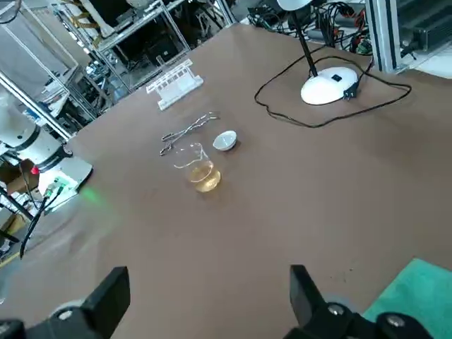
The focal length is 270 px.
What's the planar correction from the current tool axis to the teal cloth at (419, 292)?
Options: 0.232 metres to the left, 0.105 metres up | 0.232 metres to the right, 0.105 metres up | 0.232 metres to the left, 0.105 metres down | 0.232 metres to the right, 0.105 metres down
0.232 metres to the right, 0.105 metres down
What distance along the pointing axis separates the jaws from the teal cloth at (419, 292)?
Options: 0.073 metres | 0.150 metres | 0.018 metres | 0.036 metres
0.150 metres
